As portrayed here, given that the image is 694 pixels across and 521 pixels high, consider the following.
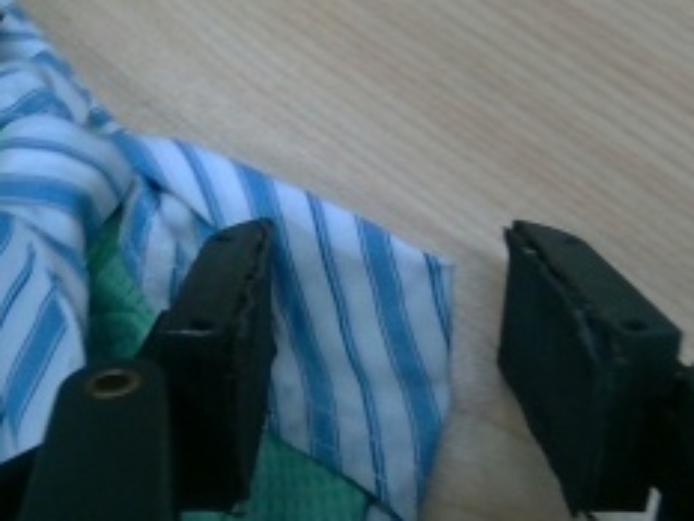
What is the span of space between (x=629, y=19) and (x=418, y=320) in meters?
0.080

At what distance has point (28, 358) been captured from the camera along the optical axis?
0.083 m

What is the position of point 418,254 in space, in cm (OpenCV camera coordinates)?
(1.0, -0.1, 9.4)

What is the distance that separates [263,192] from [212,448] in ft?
0.123

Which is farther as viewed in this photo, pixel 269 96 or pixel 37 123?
pixel 269 96

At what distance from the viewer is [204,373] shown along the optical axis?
0.068 metres

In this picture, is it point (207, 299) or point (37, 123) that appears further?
point (37, 123)

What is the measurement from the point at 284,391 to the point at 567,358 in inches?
1.51

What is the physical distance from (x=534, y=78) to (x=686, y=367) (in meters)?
0.073

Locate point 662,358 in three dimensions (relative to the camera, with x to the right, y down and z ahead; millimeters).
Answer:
(33, 10, 68)

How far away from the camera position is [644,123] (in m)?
0.122

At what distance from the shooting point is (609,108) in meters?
0.123

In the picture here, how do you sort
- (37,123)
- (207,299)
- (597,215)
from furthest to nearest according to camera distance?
(597,215)
(37,123)
(207,299)

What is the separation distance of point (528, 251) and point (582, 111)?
0.050 m

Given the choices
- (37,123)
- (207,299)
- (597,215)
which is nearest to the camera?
(207,299)

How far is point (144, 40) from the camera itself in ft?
0.434

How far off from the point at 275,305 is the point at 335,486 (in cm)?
3.2

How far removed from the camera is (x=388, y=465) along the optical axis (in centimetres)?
10.2

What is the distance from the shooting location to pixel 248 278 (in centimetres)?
7.8

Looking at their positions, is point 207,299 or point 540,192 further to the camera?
point 540,192

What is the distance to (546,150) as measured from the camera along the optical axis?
0.397ft

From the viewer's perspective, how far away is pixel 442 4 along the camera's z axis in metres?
0.132

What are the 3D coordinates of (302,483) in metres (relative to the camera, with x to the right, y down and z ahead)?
(-0.007, 0.033, 0.096)
